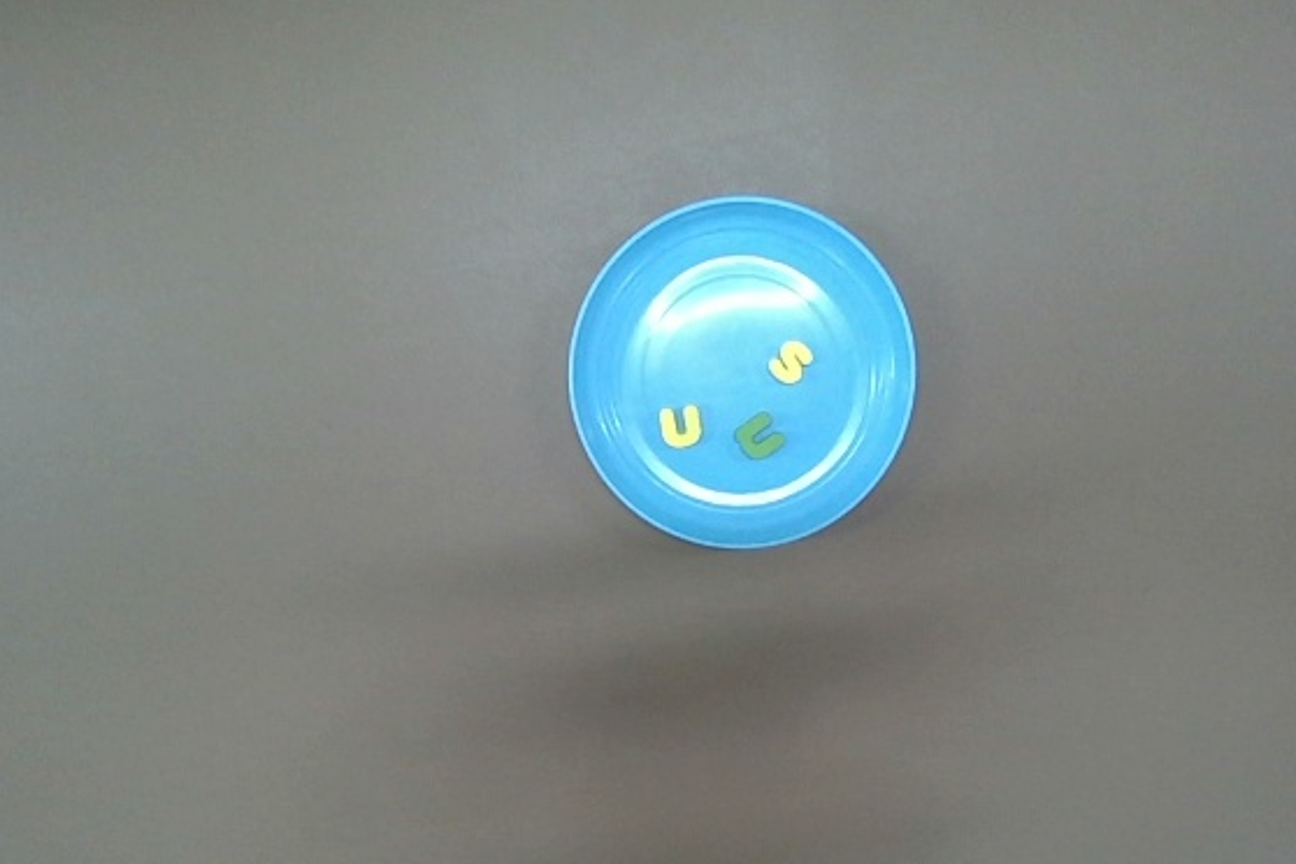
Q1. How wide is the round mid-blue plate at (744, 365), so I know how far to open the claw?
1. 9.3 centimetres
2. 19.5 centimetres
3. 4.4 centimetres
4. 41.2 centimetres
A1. 2

